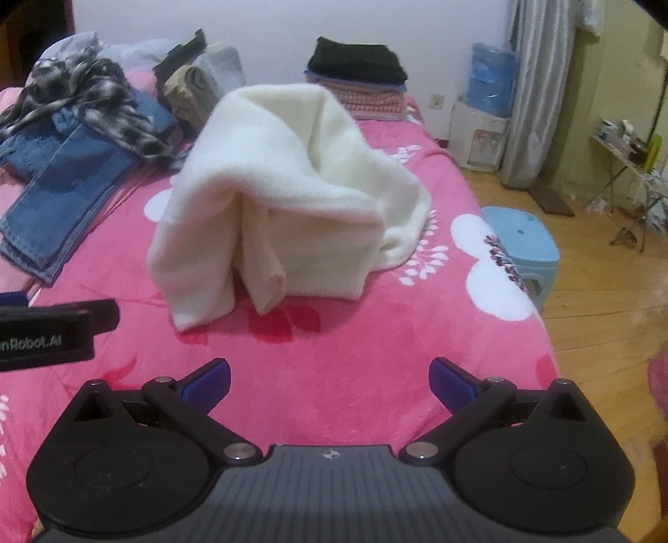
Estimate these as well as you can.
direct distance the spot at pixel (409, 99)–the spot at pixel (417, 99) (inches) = 31
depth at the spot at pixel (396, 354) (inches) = 11
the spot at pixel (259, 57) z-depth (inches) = 53
